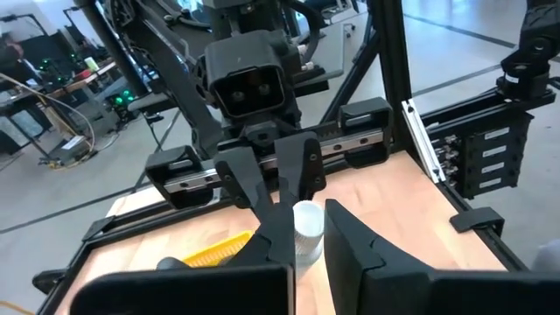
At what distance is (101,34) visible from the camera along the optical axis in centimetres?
95.2

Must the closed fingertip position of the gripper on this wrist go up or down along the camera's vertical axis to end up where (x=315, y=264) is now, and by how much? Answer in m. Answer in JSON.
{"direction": "down", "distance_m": 0.136}

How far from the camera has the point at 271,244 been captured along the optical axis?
0.070 meters

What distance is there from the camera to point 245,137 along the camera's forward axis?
0.206 m

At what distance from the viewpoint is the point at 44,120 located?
426.0 cm

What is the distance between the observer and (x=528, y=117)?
20.57 inches

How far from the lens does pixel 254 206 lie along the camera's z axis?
175mm

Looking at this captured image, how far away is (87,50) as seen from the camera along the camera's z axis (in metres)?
4.368

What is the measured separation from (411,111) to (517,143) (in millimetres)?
243

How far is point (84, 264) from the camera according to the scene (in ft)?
1.984

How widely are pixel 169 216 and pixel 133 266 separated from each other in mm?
116

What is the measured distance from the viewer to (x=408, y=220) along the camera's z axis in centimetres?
42.7

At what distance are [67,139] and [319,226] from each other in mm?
5171

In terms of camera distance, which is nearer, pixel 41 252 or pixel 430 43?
pixel 41 252

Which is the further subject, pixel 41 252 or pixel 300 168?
pixel 41 252

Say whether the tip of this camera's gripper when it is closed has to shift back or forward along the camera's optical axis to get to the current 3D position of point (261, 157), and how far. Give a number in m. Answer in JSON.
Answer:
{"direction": "forward", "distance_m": 0.103}

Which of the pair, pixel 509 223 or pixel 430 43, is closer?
pixel 509 223

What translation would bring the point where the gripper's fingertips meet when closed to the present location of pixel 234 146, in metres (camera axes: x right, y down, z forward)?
(-0.045, -0.029, 0.095)

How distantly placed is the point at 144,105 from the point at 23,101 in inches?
161.98

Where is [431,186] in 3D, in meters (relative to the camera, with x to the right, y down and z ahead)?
(0.245, 0.043, 0.462)

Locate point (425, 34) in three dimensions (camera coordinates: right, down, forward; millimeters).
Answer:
(1709, -1502, 3346)

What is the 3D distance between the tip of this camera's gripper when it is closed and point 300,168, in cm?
7.3

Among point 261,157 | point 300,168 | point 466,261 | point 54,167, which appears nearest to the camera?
point 300,168

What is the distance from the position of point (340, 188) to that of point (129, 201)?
57.1cm

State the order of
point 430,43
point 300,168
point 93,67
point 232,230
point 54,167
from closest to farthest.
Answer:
point 300,168, point 232,230, point 430,43, point 54,167, point 93,67

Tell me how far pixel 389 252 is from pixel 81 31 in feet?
18.222

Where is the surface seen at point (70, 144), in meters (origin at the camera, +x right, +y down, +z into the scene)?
(-2.989, -0.223, 3.958)
